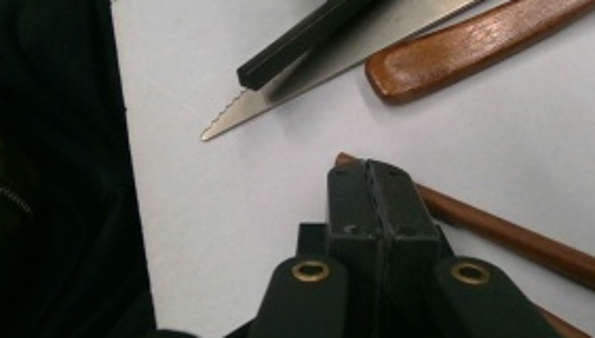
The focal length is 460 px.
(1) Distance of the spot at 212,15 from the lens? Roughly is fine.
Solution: 16 centimeters.
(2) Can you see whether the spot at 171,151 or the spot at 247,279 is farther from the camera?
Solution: The spot at 171,151.
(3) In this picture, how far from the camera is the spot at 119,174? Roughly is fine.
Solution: 24 centimeters.
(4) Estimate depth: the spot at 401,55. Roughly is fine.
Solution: 12 centimeters.
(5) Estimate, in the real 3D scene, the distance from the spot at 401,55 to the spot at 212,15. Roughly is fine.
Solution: 7 centimeters.
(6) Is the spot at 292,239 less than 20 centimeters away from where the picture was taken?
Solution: Yes.
